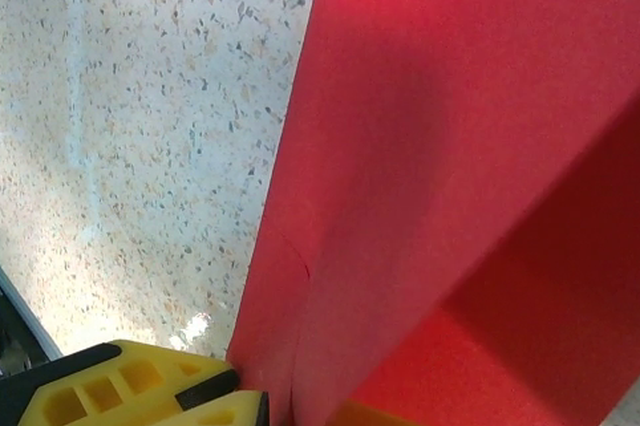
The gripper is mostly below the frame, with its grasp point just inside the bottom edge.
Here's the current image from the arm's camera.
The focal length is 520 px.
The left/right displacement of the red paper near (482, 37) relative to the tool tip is 3 centimeters right.
